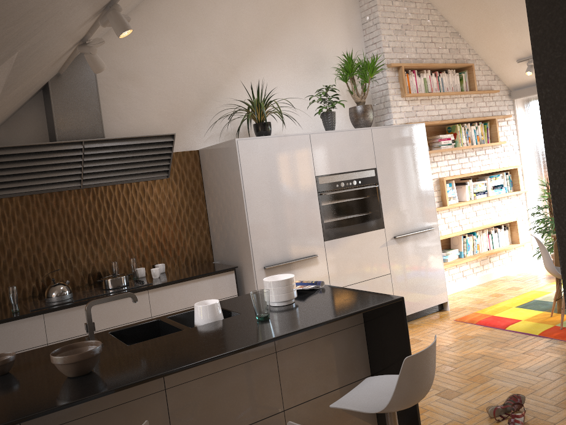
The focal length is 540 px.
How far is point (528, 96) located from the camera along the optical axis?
7045mm

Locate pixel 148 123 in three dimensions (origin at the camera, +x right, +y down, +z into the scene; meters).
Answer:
(-1.22, -0.81, 4.92)

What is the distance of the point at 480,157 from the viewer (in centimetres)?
689

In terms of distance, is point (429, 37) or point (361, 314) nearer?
point (361, 314)

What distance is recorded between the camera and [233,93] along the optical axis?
17.7ft

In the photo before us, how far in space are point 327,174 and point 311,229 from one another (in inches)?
20.8

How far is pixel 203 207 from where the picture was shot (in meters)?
5.20

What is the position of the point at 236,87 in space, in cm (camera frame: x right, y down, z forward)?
(-47, -126, 540)

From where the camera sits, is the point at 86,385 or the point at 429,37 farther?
the point at 429,37

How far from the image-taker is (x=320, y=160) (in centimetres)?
496

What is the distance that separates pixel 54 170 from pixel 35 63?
6.33 ft

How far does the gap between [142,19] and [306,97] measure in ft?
6.16

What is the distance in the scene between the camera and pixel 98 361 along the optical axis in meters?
2.47

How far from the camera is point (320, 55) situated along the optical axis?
5.96 metres

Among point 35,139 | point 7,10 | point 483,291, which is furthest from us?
point 483,291

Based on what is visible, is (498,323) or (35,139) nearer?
(35,139)

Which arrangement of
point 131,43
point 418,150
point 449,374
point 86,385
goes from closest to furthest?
point 86,385
point 449,374
point 131,43
point 418,150

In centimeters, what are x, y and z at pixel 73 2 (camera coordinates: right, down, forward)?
(-75, -76, 193)

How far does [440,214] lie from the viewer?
6473 millimetres

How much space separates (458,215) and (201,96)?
3.45m

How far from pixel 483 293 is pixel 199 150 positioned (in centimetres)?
364

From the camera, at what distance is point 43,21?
1791 mm

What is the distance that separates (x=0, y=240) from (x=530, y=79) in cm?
630
